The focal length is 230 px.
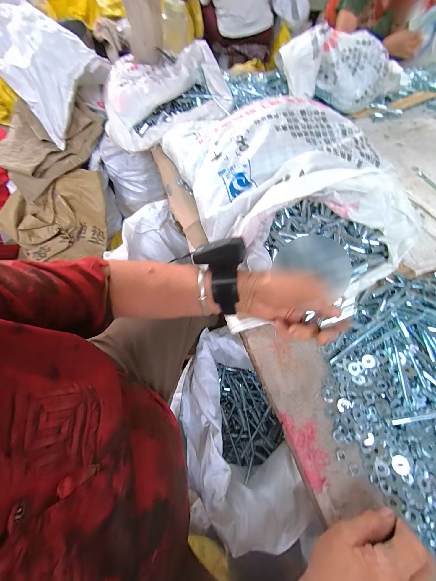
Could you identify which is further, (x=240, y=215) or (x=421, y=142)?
(x=421, y=142)

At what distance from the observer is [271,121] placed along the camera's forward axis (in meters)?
0.483

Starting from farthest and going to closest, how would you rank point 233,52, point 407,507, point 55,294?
point 233,52 > point 407,507 > point 55,294

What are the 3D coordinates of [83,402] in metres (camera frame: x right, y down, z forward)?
(-0.120, 0.100, 0.208)

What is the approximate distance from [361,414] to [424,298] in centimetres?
24.6

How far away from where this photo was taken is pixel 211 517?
0.366 meters

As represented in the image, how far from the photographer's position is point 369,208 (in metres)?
0.432

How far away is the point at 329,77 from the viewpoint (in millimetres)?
789

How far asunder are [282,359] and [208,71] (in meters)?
0.831

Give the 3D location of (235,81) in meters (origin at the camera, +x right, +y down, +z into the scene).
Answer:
(0.072, -0.843, 0.945)

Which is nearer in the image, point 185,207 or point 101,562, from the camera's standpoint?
point 101,562

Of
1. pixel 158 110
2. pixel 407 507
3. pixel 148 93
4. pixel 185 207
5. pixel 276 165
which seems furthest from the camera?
pixel 158 110

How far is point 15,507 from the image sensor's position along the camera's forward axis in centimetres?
15.4

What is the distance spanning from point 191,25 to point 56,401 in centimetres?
166.4

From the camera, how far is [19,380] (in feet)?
0.573

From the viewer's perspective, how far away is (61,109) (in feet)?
2.451

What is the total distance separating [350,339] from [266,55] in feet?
7.799

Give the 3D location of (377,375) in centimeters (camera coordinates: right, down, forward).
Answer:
(24.6, 13.2, 36.2)

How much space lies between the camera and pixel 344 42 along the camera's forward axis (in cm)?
76.1

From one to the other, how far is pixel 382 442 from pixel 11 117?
51.48 inches

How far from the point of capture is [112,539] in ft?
0.632

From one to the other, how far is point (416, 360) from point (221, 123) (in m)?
0.591

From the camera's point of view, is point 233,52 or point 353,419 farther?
point 233,52
